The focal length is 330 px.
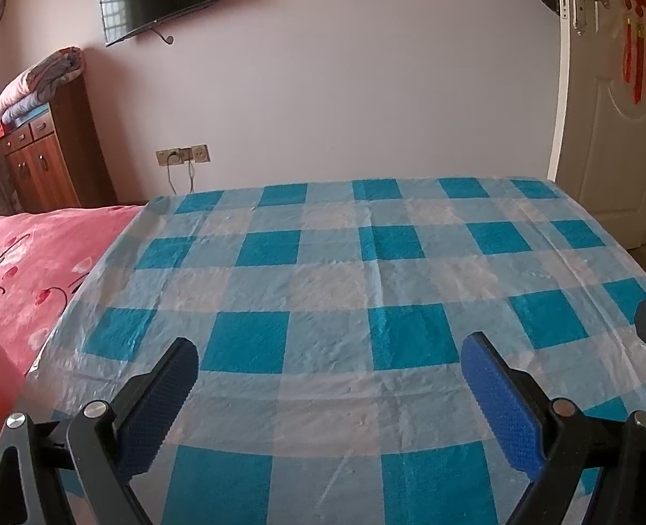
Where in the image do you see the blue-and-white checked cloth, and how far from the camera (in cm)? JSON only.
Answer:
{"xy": [333, 326], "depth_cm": 23.6}

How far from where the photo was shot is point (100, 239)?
1.961 ft

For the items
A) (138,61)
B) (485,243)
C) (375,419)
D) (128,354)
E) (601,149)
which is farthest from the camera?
(138,61)

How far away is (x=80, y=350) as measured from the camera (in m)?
0.217

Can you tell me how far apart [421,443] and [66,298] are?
1.944 feet

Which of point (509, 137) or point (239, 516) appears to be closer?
point (239, 516)

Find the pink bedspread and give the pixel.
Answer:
[44,260]

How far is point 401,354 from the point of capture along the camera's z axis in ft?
0.688

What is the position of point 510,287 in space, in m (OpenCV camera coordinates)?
(0.160, 0.023, 0.249)

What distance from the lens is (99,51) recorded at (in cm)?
120.8

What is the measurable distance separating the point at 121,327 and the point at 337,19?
1.328 m

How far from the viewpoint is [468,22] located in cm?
94.2

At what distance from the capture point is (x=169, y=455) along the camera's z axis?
15.6 centimetres

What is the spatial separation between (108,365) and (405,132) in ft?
4.510

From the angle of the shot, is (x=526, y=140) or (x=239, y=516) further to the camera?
(x=526, y=140)

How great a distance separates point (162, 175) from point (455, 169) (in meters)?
1.533

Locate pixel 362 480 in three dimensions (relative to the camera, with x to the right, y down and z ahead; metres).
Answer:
(0.020, 0.114, 0.144)

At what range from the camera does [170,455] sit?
15.6cm

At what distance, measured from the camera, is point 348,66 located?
3.856ft
